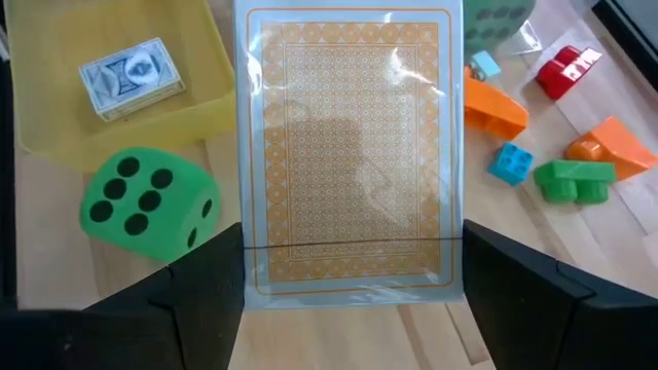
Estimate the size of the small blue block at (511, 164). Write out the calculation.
Actual span ≈ 3.7 cm
Endpoints: (503, 180), (521, 149)
Span in pixels = √((521 − 503)² + (180 − 149)²) = 36 px
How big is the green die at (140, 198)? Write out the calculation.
Actual span ≈ 10.5 cm
Endpoints: (91, 180), (215, 226)
Span in pixels = √((215 − 91)² + (226 − 180)²) = 132 px
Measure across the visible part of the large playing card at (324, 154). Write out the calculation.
Actual span ≈ 6.3 cm
Endpoints: (240, 154), (461, 154)
Span in pixels = 461 − 240 = 221 px
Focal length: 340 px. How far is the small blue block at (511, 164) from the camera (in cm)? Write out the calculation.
Distance = focal length × actual span / span in pixels = 340 × 3.7 / 36 = 34.9 cm
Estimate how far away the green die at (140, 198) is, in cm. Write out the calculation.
Distance = focal length × actual span / span in pixels = 340 × 10.5 / 132 = 27.0 cm
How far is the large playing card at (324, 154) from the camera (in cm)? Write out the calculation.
Distance = focal length × actual span / span in pixels = 340 × 6.3 / 221 = 9.7 cm
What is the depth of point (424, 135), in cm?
9.5
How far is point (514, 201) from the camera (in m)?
0.347
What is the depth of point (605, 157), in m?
0.345
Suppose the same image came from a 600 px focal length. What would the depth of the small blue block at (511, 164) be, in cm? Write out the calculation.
Distance = focal length × actual span / span in pixels = 600 × 3.7 / 36 = 61.7 cm
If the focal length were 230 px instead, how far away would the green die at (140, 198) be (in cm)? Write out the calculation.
Distance = focal length × actual span / span in pixels = 230 × 10.5 / 132 = 18.3 cm
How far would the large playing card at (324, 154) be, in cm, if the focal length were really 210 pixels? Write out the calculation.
Distance = focal length × actual span / span in pixels = 210 × 6.3 / 221 = 6.0 cm
